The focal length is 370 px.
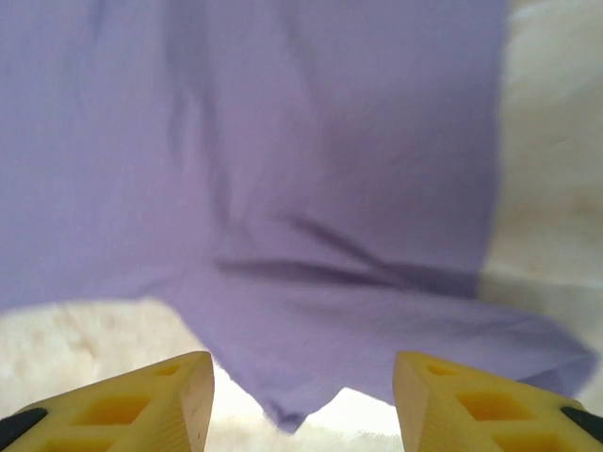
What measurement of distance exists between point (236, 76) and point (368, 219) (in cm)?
12.1

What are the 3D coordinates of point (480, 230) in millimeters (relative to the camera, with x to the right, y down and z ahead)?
(91, 0, 186)

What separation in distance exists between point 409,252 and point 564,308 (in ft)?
0.25

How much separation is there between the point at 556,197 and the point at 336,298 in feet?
0.39

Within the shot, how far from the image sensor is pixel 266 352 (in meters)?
0.21

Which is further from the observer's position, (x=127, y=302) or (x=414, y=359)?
(x=127, y=302)

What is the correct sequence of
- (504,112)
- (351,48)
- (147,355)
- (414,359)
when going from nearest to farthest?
(414,359) → (504,112) → (351,48) → (147,355)

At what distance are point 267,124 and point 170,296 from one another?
12.2 centimetres

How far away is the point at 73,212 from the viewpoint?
0.843 feet

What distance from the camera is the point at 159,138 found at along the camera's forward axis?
0.24 meters

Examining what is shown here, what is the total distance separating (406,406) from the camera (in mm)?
84

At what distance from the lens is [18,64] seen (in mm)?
279

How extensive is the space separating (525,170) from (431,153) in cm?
4.6

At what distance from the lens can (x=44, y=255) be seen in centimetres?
26.2

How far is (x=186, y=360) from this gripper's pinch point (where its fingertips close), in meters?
0.03

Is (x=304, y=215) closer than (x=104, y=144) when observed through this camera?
Yes

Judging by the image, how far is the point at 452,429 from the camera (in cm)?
6.0

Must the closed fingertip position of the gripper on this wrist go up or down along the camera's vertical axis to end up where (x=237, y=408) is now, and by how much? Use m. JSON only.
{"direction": "down", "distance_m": 0.069}

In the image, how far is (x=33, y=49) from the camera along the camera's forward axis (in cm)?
27.5

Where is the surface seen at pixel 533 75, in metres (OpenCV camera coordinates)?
(0.116, -0.077, 0.183)

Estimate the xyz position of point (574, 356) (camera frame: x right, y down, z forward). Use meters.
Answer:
(0.126, 0.059, 0.170)

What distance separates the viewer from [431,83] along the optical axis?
196mm

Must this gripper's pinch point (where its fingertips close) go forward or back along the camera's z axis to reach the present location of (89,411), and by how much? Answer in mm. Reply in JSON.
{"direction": "back", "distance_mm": 27}

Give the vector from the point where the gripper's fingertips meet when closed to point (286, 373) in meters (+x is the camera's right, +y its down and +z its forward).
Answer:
(-0.009, 0.045, 0.115)

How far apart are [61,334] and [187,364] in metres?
0.23

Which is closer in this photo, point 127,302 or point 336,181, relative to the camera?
point 336,181

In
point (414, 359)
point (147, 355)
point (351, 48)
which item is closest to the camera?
point (414, 359)
